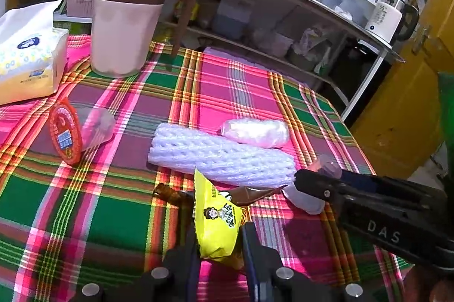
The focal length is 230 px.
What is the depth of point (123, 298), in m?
0.065
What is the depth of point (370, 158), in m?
1.154
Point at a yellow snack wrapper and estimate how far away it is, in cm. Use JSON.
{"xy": [217, 222], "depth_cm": 11.6}
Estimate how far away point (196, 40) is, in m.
1.063
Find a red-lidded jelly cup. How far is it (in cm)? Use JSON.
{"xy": [67, 136], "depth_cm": 13.0}
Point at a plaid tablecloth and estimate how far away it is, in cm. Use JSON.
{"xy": [39, 207], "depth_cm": 11.3}
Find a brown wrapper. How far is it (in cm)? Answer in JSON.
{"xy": [249, 194], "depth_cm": 16.0}
